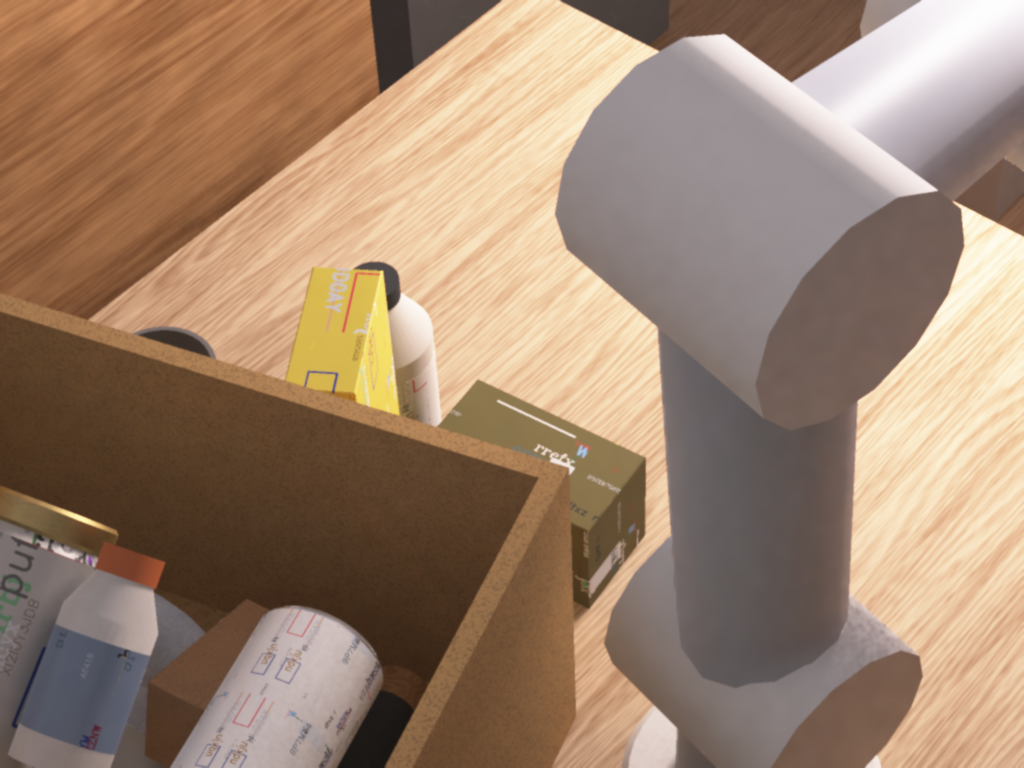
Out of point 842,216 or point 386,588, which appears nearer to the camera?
point 842,216

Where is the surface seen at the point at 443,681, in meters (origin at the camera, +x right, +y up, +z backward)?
(-0.031, -0.133, -0.993)

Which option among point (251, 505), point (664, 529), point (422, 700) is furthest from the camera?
point (664, 529)

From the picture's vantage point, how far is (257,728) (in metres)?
0.994

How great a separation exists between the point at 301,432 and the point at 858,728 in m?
0.313

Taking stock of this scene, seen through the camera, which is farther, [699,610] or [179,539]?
[179,539]

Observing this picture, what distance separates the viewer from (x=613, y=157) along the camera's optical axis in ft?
2.701

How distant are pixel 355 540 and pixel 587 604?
0.560ft

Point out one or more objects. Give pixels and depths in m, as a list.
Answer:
- bottle [92,666]: 1.008 m

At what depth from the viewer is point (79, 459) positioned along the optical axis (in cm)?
123.1

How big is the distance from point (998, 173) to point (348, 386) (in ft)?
4.472

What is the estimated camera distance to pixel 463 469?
1.089 metres

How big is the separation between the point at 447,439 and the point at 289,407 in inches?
3.36

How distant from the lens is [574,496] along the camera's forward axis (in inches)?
49.02

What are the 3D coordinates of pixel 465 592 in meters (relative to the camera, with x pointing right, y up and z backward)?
(-0.025, -0.110, -1.169)

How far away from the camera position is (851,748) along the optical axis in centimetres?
107.0

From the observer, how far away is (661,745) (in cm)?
118.1

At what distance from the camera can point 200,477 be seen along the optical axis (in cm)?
119.3
